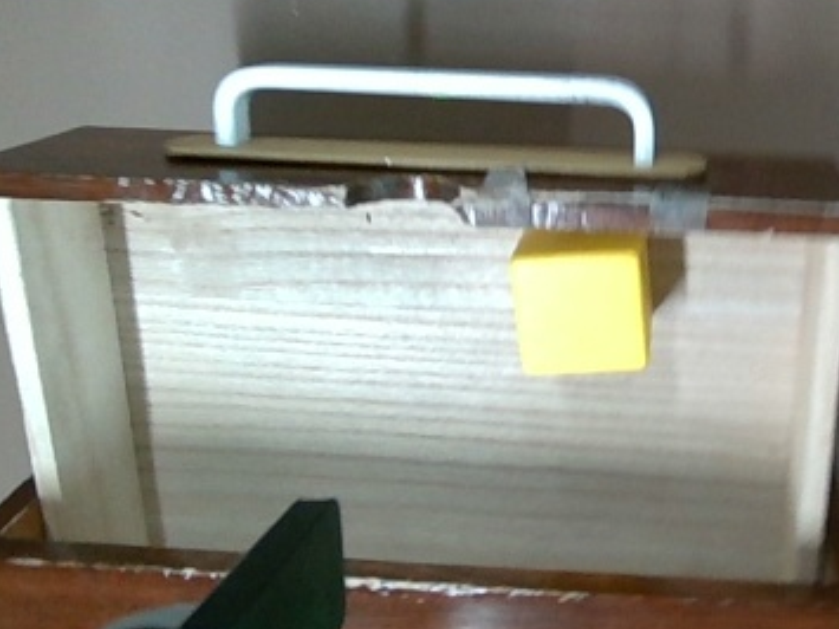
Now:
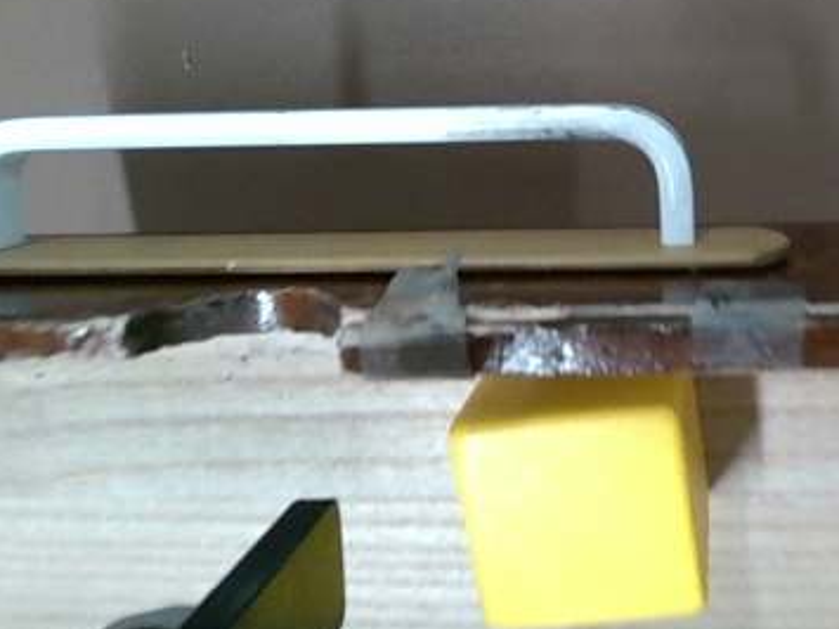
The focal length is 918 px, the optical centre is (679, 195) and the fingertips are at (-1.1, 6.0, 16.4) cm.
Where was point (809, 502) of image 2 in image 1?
[713, 322]
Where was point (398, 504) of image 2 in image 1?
[459, 313]
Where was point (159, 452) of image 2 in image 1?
[309, 273]
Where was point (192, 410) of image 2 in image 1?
[332, 248]
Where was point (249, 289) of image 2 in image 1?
[402, 175]
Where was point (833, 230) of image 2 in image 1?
[733, 159]
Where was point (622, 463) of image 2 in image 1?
[606, 281]
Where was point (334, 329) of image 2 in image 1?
[453, 199]
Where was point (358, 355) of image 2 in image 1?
[470, 215]
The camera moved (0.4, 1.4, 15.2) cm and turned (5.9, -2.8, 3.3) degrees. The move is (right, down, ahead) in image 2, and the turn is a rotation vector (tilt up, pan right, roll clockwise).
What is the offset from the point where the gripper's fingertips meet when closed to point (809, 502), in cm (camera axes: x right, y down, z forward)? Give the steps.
Same point in image 1: (713, 322)
Lens distortion: small
With the camera's turn undone = (713, 322) rotated by (-5.9, 2.8, -3.3) degrees = (769, 417)
Shift in y = 417 - 502 = -85 px
Pixels from centre = 417 - 195 = 222 px
Depth = (focal length × move down - pixels from centre × move ahead) / shift = (918 × 1.4 - 222 × 15.2) / (-85) = (1285.2 - 3374.4) / (-85) = -2089.2 / (-85) = 24.6 cm
Right of the camera = (x - centre x) × depth / focal length = (809 - 679) × 24.6 / 918 = 3.5 cm
Down from the camera = (y - centre y) × depth / focal length = (502 - 195) × 24.6 / 918 = 8.2 cm
Offset = (right, down, depth) - fingertips = (3.5, 8.2, 24.6) - (-1.1, 6.0, 16.4) = (4.6, 2.2, 8.2) cm
Is that point where the fingertips would close? no
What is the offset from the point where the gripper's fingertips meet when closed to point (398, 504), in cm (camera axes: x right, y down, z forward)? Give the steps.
Same point in image 1: (459, 313)
Lens distortion: small
With the camera's turn undone = (459, 313) rotated by (-5.9, 2.8, -3.3) degrees = (512, 420)
Shift in x = 512 - 398 = 114 px
Pixels from centre = 512 - 679 = -167 px
Depth = (focal length × move right - pixels from centre × move ahead) / shift = (918 × 0.4 - (-167) × 15.2) / 114 = (367.2 - (-2538.4)) / 114 = 2905.6 / 114 = 25.5 cm
Right of the camera ≈ -7.9 cm
Down from the camera ≈ 8.7 cm
Offset = (right, down, depth) - fingertips = (-7.9, 8.7, 25.5) - (-1.1, 6.0, 16.4) = (-6.8, 2.7, 9.1) cm
Is that point where the fingertips would close? no
